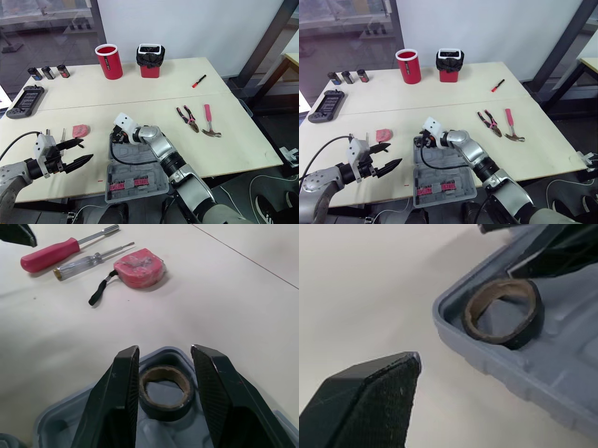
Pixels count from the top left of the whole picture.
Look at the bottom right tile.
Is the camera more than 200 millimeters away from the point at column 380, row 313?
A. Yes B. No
A
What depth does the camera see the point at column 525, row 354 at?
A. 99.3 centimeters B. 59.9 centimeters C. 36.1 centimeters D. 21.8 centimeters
D
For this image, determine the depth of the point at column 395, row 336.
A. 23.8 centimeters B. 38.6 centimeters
A
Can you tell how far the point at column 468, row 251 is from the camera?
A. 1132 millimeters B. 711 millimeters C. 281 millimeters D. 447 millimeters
C
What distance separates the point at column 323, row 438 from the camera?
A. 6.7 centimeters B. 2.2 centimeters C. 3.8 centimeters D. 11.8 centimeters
A
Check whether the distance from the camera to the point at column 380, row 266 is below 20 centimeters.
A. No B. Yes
A
